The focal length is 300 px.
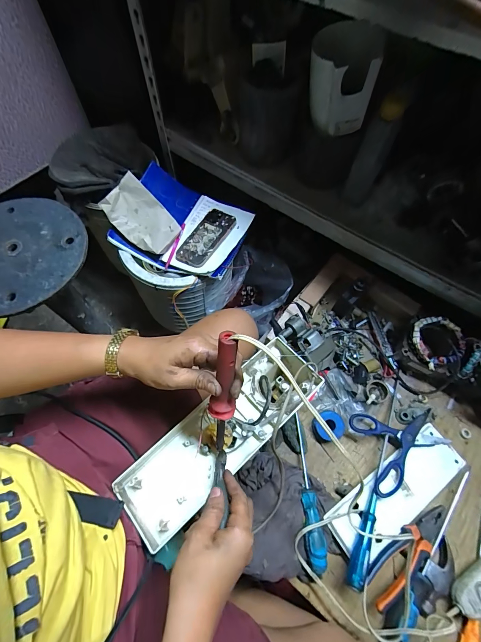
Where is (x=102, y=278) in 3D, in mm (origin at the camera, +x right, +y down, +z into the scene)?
(-498, -152, 1072)

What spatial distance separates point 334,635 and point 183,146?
1.014 metres

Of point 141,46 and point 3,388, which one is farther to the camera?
point 141,46

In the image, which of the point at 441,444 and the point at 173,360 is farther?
the point at 441,444

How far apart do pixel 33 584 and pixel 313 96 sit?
2.520ft

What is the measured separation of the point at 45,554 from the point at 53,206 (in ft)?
1.573

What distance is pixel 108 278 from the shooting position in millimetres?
1075

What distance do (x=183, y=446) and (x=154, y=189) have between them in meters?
0.621

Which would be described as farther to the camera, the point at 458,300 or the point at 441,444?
the point at 458,300

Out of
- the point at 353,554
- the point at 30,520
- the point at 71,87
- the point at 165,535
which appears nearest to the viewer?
the point at 30,520

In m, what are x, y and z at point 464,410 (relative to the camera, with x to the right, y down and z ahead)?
(0.453, 0.182, 0.600)

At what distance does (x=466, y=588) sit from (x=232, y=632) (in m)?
0.358

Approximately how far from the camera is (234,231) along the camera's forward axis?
72.8 cm

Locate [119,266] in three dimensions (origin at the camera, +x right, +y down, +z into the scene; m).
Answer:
(-0.413, -0.186, 1.009)

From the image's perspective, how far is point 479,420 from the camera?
23.05 inches

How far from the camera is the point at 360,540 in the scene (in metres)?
0.465

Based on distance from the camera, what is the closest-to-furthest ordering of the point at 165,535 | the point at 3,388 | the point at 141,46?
1. the point at 3,388
2. the point at 165,535
3. the point at 141,46

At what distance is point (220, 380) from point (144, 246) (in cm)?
51.1

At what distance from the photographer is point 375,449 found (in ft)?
1.860

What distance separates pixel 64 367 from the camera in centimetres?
30.6

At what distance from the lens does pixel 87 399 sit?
414 millimetres

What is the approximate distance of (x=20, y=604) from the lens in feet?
0.658

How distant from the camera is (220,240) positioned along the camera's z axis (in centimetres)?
70.8
